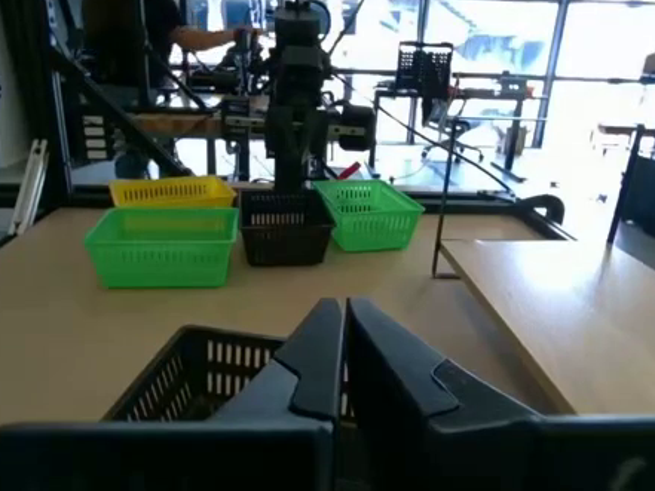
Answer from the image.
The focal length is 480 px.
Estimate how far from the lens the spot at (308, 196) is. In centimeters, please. 69.8
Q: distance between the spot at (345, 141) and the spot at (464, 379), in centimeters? 55.9
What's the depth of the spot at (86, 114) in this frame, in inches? 30.7
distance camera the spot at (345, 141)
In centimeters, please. 60.8
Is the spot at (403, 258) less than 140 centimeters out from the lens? yes
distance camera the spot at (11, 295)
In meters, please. 0.486
